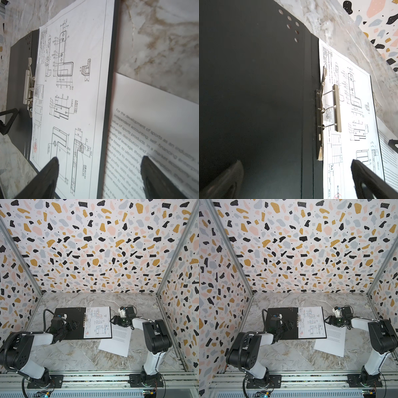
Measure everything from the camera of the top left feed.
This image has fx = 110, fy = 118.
### With 10 cm more along my pointing direction, would I still be short of the drawing sheet at 79,96?
no

### How far is the text sheet at 184,131 from where the fingertips are, in cm?
around 7.2 cm

### Lateral offset direction of the drawing sheet at 79,96 relative to the TCP: left or right?
left

### Per the end effector's camera, does it need to go up or down to point at the drawing sheet at 79,96?
up

